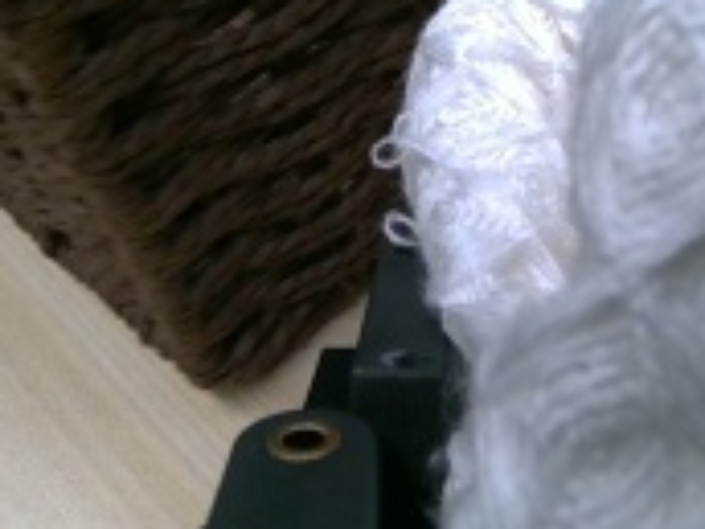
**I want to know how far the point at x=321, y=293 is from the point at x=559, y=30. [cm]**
12.2

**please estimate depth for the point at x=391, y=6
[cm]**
15.3

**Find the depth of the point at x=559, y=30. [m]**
0.069

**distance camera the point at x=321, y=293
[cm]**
18.6

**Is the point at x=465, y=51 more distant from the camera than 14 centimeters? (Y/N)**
N

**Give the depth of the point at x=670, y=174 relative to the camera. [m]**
0.053

